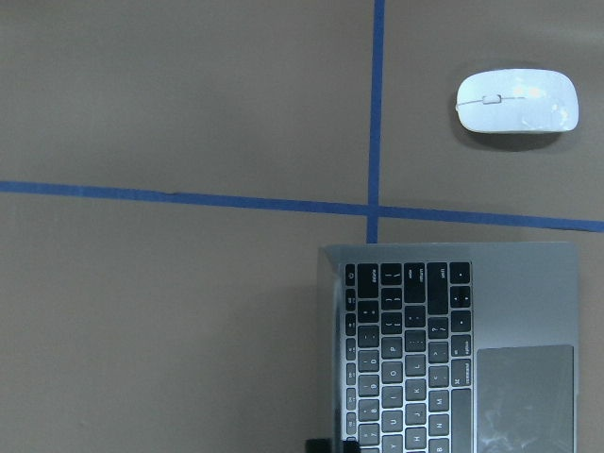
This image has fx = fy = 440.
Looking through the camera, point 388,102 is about 41.0 cm away.
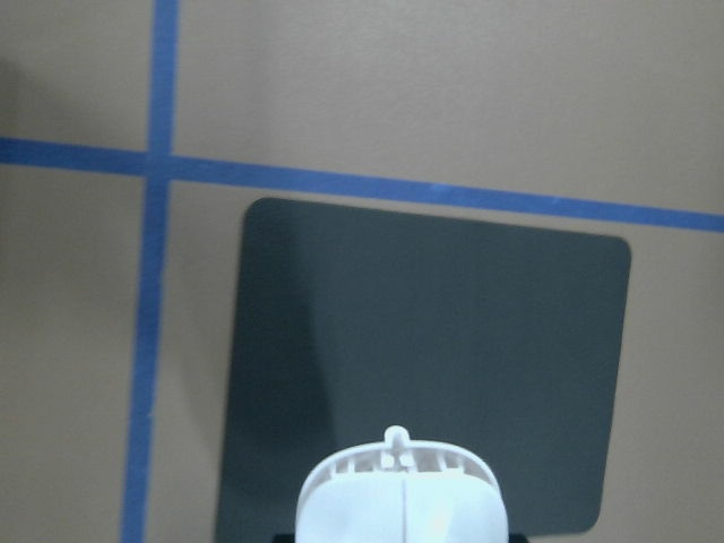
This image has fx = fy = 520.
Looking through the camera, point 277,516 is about 24.4 cm away.
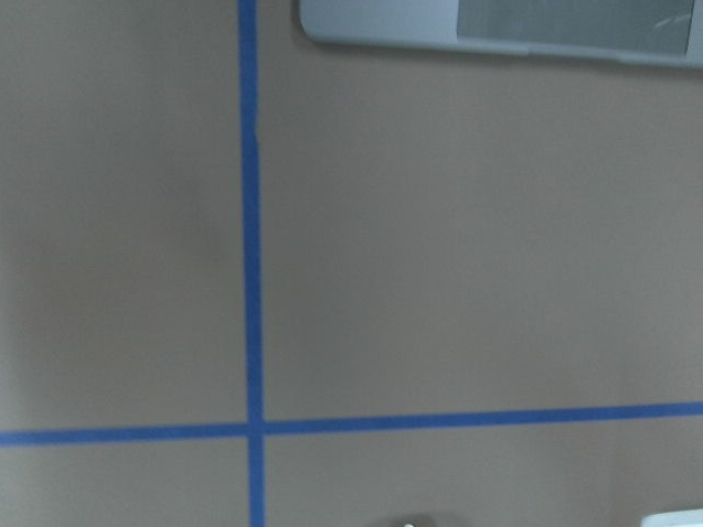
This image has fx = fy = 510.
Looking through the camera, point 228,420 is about 31.5 cm away.
